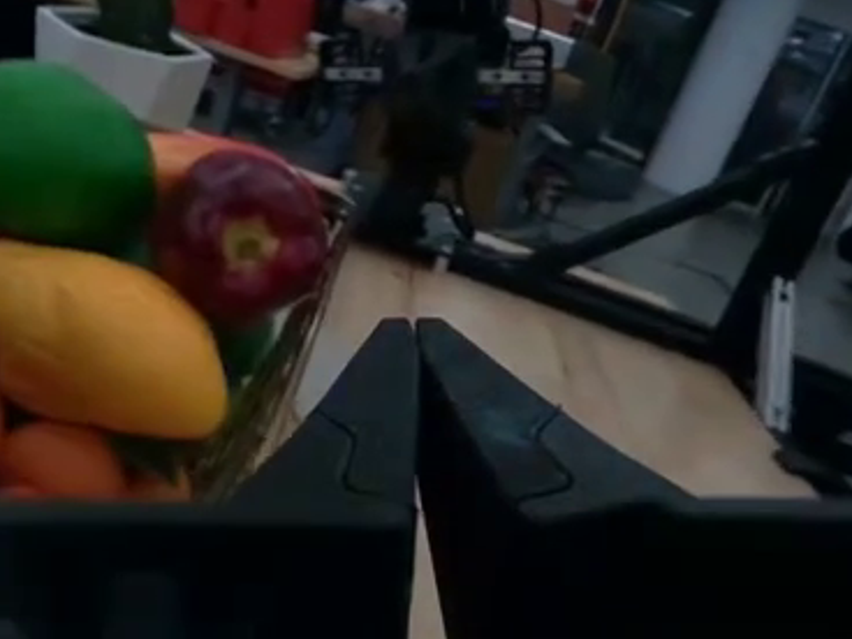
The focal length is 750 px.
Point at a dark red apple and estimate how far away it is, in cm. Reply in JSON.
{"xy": [237, 225], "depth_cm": 24.9}
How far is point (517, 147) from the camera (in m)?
2.575
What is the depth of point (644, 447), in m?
0.548
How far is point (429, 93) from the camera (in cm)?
56.9
